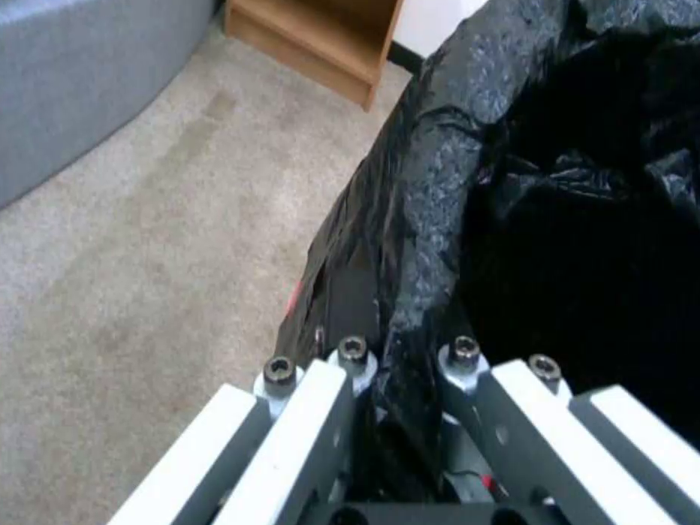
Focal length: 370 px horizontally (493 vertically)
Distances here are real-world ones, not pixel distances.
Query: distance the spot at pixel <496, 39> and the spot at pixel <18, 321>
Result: About 20.4 inches.
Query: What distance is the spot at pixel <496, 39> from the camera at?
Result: About 5.3 inches.
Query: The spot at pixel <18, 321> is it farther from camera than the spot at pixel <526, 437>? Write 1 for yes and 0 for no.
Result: 1
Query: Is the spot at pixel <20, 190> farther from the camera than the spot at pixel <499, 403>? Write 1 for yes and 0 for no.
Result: 1
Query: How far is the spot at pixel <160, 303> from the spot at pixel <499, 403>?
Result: About 19.1 inches.
